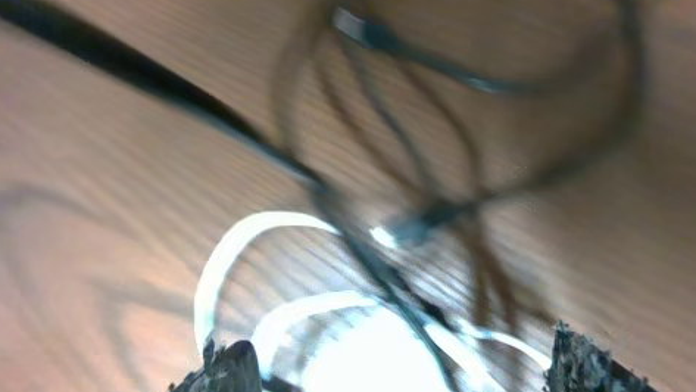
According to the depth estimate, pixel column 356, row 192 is 21.3cm from the camera.
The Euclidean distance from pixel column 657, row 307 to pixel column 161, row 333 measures 23.3cm.
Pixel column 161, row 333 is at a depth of 25.9cm.
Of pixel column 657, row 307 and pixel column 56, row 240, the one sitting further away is pixel column 56, row 240.
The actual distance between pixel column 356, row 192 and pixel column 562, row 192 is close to 8.6cm.
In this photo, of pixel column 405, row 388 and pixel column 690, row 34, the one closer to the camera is pixel column 690, row 34.
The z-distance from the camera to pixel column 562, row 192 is 17.3cm.
